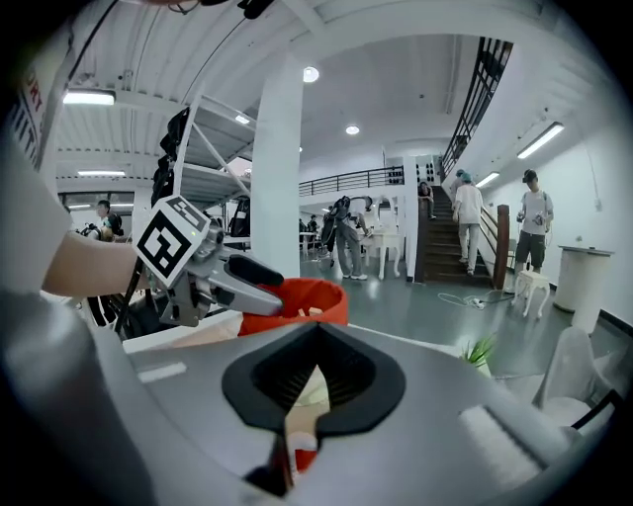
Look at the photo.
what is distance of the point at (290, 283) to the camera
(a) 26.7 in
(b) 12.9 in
(b) 12.9 in

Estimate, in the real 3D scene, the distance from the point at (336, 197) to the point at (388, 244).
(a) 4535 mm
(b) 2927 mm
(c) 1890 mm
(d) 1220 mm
(a) 4535 mm

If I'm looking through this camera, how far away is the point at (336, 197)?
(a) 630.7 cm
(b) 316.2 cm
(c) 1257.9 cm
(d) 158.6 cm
(a) 630.7 cm

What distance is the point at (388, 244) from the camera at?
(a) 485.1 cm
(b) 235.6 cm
(b) 235.6 cm

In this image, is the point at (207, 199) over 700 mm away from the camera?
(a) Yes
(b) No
(a) Yes

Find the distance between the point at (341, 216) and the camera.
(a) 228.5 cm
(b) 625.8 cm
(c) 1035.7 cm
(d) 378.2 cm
(a) 228.5 cm

